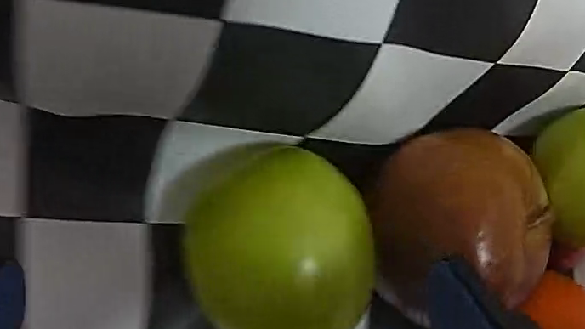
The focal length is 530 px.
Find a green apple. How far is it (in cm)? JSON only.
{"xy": [277, 238], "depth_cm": 13.4}
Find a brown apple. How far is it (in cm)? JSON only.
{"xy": [457, 192], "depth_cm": 14.0}
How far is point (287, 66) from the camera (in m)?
0.125
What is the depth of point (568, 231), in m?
0.160
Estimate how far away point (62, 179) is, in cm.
14.9
